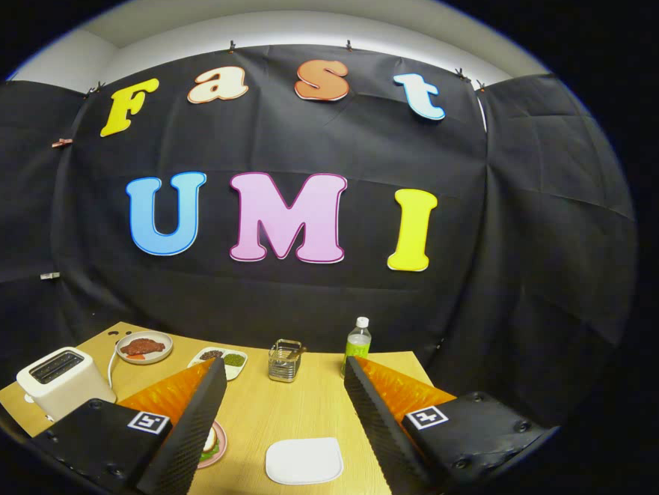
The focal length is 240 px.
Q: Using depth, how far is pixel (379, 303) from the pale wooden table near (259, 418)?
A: 57.1 centimetres
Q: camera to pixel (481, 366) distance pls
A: 72.2 centimetres
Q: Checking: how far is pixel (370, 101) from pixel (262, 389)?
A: 110.1 centimetres
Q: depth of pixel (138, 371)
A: 44.9 centimetres
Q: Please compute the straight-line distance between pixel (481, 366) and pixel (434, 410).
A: 98.4 centimetres
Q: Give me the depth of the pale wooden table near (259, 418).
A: 39.7 centimetres
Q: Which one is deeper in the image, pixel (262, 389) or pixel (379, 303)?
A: pixel (379, 303)
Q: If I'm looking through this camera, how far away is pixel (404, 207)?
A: 79.3 centimetres
